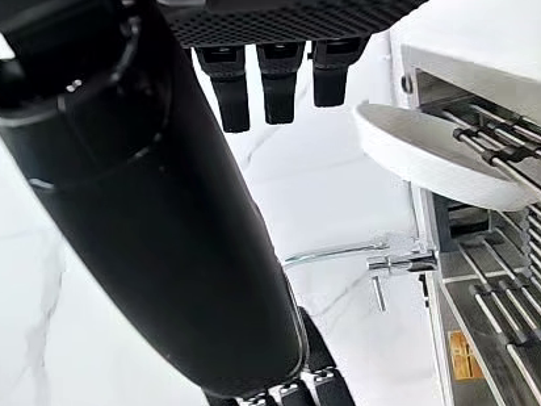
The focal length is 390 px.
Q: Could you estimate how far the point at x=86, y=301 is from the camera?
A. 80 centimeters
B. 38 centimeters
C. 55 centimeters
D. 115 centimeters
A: A
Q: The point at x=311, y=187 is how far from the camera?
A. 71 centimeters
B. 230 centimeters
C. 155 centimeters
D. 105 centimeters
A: A
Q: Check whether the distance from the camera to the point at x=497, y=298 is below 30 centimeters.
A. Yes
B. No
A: B
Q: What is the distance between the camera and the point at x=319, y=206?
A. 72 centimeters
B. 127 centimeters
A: A
